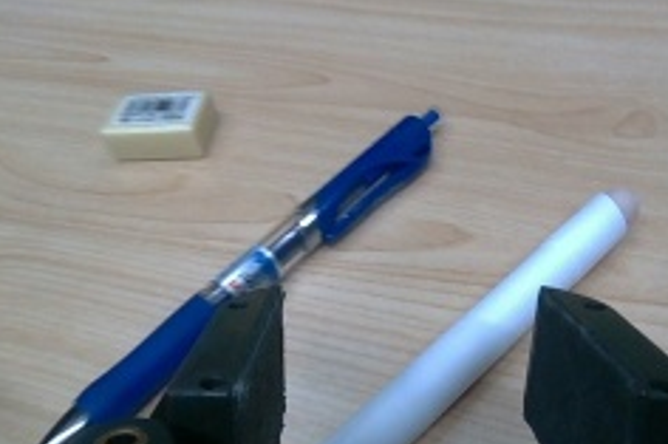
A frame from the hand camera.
- Estimate the physical length of the small eraser from the picture. [cm] No need to be exact.
- 4 cm
- What does the small eraser measure across, in cm? No need to be exact.
- 2 cm
- need distance the small eraser at (159, 128) to the blue pen at (392, 162)
[cm] No need to be exact.
- 8 cm
